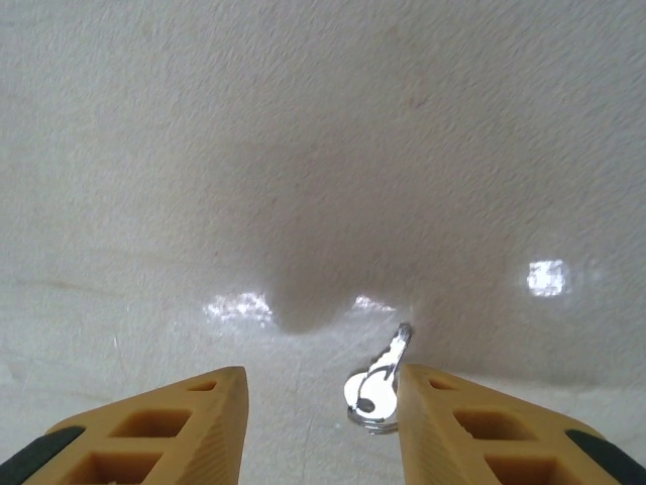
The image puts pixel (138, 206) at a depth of 0.10m.
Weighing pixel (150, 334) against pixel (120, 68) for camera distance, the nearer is pixel (120, 68).
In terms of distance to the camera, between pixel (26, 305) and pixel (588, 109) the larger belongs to pixel (26, 305).
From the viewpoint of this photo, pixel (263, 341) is 0.11m away.
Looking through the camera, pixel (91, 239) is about 0.11m away.
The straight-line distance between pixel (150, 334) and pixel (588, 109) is 0.12m.
